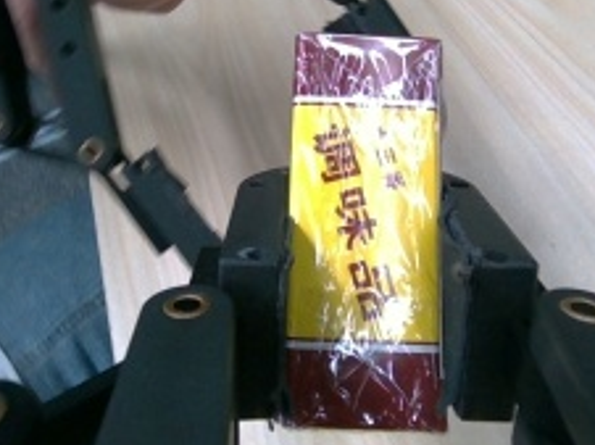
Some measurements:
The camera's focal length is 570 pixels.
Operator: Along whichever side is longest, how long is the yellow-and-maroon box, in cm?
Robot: Maybe 6.0 cm.
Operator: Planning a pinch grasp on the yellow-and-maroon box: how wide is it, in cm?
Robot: About 2.2 cm.
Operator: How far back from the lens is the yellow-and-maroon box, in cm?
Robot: Its depth is about 9.1 cm.
